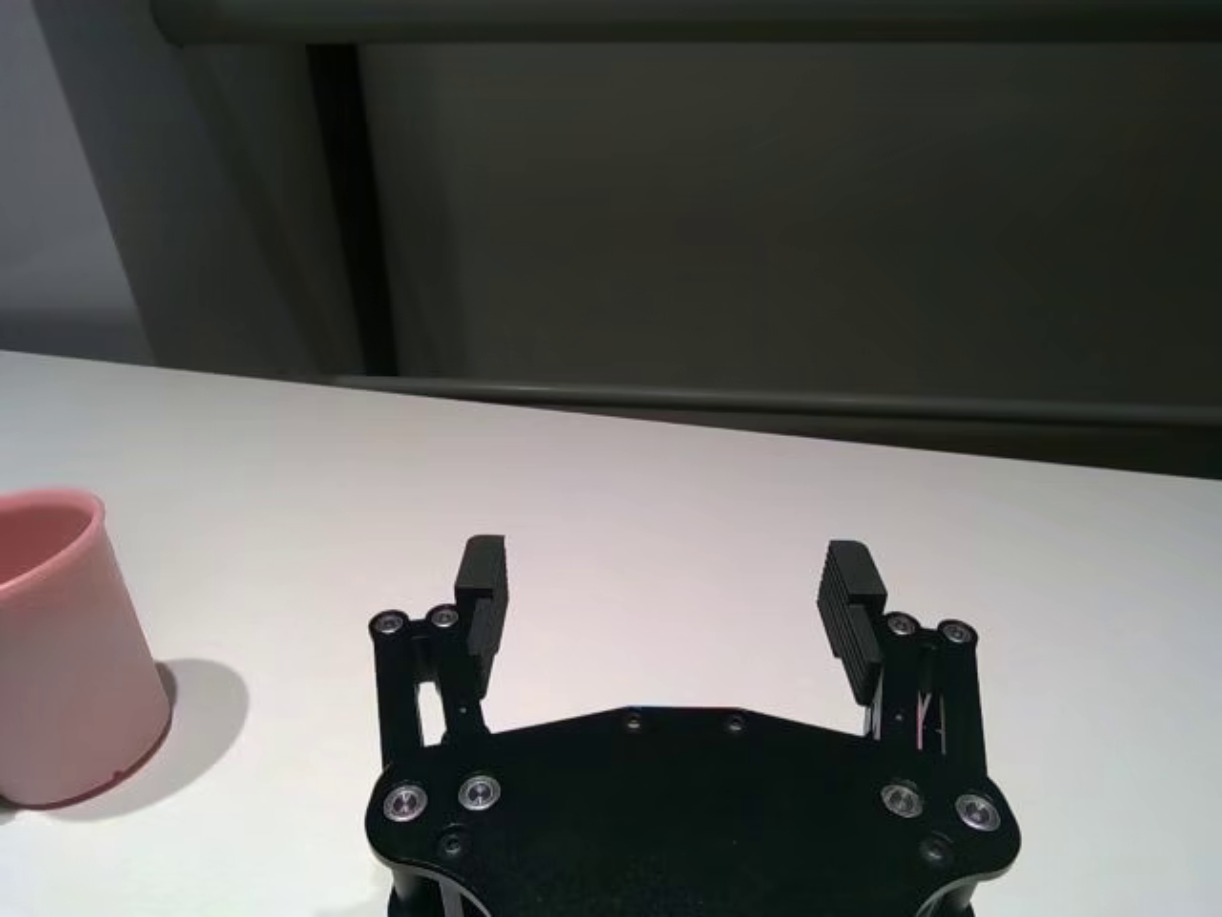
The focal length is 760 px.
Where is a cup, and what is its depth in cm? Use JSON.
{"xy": [67, 652], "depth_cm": 22.4}
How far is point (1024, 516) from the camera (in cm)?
38.0
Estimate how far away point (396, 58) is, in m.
0.836
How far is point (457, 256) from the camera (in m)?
0.933
